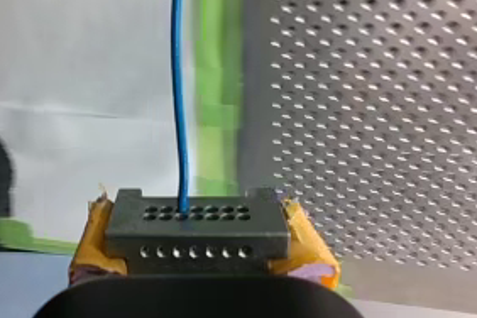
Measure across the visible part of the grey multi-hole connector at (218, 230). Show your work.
Physical size ~ 4.1 cm
Edge pixels: (107, 230), (288, 230)
Apparent size = 288 - 107 = 181 px
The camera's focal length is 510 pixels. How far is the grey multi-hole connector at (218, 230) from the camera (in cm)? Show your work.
Depth = focal length * physical size / apparent size = 510 * 4.1 / 181 = 11.6 cm
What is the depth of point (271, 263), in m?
0.12
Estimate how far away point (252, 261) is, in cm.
11.5
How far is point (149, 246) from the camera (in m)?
0.12
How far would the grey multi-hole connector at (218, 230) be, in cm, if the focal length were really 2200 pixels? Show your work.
Depth = focal length * physical size / apparent size = 2200 * 4.1 / 181 = 49.8 cm
